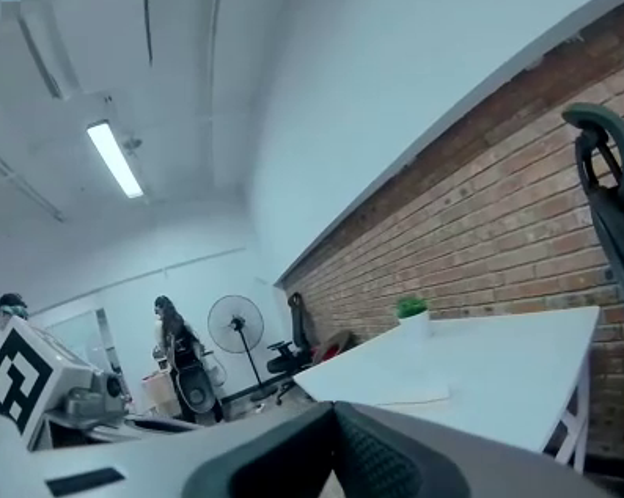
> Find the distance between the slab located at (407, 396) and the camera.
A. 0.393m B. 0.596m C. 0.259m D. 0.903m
A.
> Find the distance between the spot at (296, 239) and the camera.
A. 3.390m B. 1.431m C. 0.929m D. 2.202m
D.
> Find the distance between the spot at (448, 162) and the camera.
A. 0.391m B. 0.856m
B.
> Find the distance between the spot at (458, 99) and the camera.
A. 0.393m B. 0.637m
B.
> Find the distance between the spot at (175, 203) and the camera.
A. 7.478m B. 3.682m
B.
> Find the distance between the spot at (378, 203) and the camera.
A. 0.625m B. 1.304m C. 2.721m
B.
